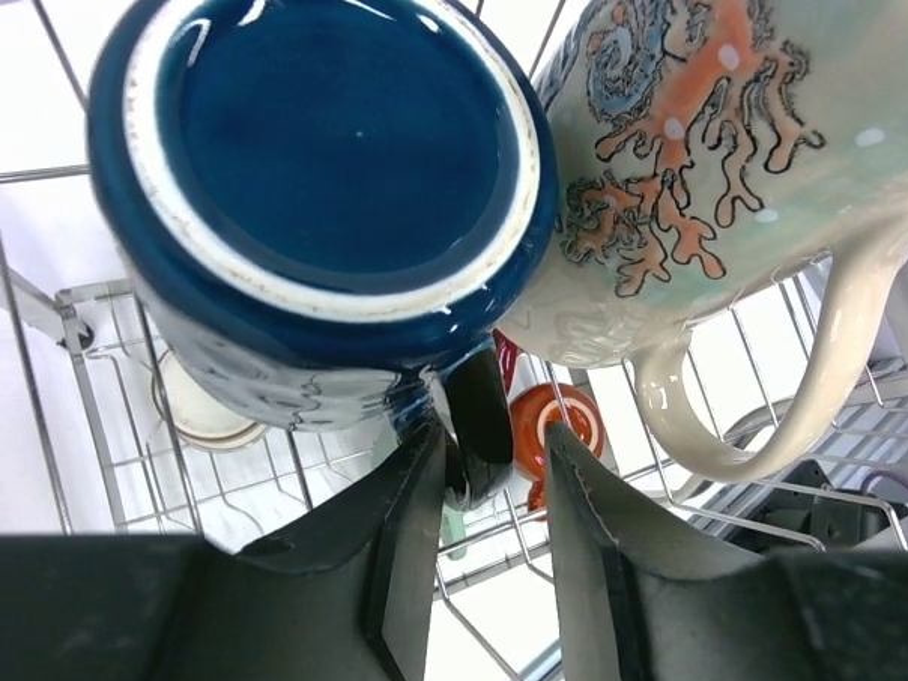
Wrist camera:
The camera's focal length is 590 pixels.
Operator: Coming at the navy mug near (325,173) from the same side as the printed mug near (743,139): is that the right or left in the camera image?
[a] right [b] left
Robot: [a]
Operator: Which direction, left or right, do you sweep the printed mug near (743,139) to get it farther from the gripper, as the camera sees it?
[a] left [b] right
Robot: [b]
